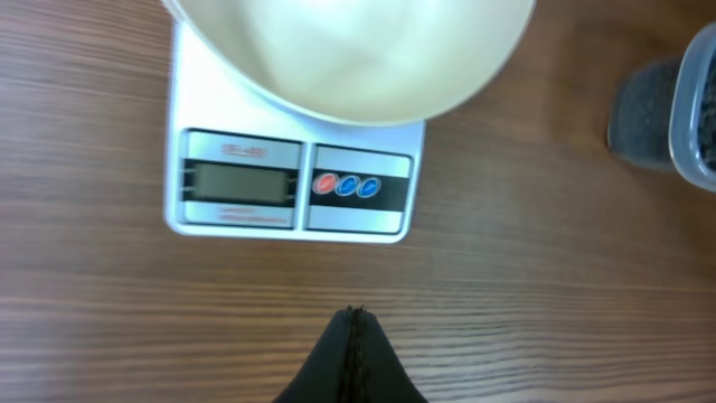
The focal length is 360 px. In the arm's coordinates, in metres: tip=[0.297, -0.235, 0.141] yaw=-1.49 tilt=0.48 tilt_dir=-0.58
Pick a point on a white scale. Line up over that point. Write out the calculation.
White scale: at (282, 175)
Where the gripper would land: (288, 237)
Error right in the image ≈ -0.004 m
Error up in the image ≈ 0.039 m
Image right, in the arm's axes = (cos(yaw), sin(yaw)) = (cos(-1.49), sin(-1.49)) = (0.081, -0.997)
Image up, in the arm's axes = (-sin(yaw), cos(yaw)) = (0.997, 0.081)
Move = error right × image right + error up × image up = -0.004 × (0.081, -0.997) + 0.039 × (0.997, 0.081) = (0.039, 0.007) m
Goal = tip + move = (0.297, -0.235) + (0.039, 0.007) = (0.336, -0.228) m
Length of the move = √(0.039² + 0.007²) = 0.040 m
Lined up before the move (within 0.02 m)? 0.040 ≥ 0.02, so no
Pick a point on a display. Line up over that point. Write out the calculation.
Display: at (227, 183)
Where the gripper would land: (288, 237)
Error right in the image ≈ -0.035 m
Error up in the image ≈ 0.034 m
Image right, in the arm's axes = (cos(yaw), sin(yaw)) = (cos(-1.49), sin(-1.49)) = (0.081, -0.997)
Image up, in the arm's axes = (-sin(yaw), cos(yaw)) = (0.997, 0.081)
Move = error right × image right + error up × image up = -0.035 × (0.081, -0.997) + 0.034 × (0.997, 0.081) = (0.031, 0.038) m
Goal = tip + move = (0.297, -0.235) + (0.031, 0.038) = (0.328, -0.197) m
Length of the move = √(0.031² + 0.038²) = 0.049 m
Lined up before the move (within 0.02 m)? 0.049 ≥ 0.02, so no
